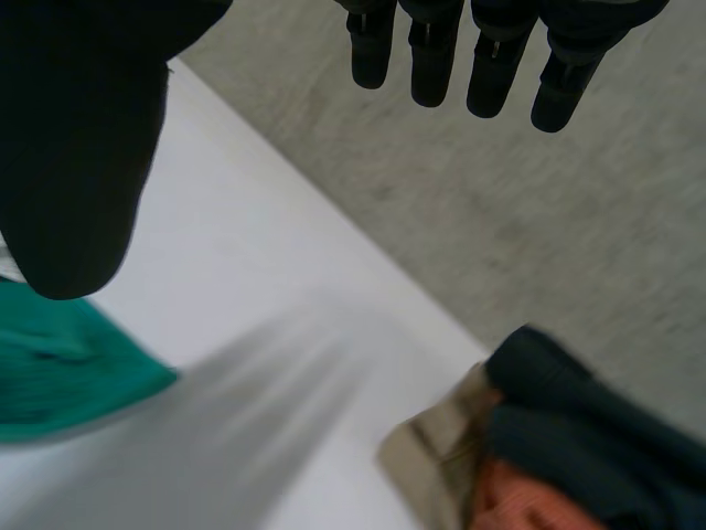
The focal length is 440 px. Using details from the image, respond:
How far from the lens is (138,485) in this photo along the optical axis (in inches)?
7.85

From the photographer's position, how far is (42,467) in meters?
0.181

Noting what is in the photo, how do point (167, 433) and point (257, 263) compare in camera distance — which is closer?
point (167, 433)

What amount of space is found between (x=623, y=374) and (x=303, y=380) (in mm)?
527

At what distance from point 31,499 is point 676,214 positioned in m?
0.702

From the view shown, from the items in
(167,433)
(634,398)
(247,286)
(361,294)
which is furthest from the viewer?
(634,398)

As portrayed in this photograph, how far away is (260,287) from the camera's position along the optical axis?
38.5cm

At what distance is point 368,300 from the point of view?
1.707 feet

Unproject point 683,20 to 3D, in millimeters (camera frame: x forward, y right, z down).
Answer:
(531, 411, -296)

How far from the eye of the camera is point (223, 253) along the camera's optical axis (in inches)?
15.25

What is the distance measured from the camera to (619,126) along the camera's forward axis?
1.876 ft

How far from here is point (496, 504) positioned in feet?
0.847

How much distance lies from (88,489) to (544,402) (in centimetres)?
25.6

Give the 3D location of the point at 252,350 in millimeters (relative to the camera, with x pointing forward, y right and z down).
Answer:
(317, -71, 65)

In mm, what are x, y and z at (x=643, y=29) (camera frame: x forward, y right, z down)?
(545, 372, -294)

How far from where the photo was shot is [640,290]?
0.598 meters

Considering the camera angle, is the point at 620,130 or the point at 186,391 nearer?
the point at 186,391

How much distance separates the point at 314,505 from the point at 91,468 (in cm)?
12.4

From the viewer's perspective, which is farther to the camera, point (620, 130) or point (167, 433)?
point (620, 130)

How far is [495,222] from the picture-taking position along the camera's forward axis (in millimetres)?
647

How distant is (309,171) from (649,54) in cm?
49.8

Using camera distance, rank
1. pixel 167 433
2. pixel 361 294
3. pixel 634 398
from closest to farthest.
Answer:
pixel 167 433 → pixel 361 294 → pixel 634 398

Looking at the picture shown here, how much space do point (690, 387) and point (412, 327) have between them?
0.407 m
